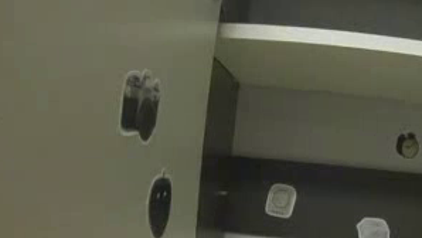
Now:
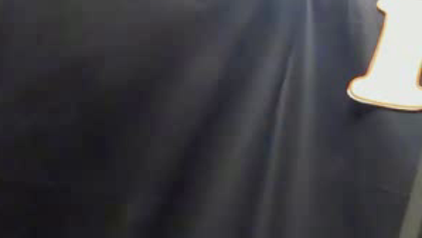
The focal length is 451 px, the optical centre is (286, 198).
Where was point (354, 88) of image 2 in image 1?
hidden
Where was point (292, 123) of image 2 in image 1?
hidden
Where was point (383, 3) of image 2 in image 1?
out of view
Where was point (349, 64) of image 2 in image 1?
out of view
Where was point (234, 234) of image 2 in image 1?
hidden
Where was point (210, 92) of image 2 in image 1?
hidden
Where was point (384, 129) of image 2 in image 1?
hidden
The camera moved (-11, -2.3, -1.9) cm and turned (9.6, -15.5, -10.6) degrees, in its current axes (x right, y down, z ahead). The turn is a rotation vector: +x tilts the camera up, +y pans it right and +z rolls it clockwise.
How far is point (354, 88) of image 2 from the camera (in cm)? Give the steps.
Match in image 1: hidden, so can't triangulate
Depth by eye ≈ 83.8 cm
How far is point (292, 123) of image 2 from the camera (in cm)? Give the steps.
Match in image 1: hidden, so can't triangulate
Depth by eye ≈ 84.3 cm
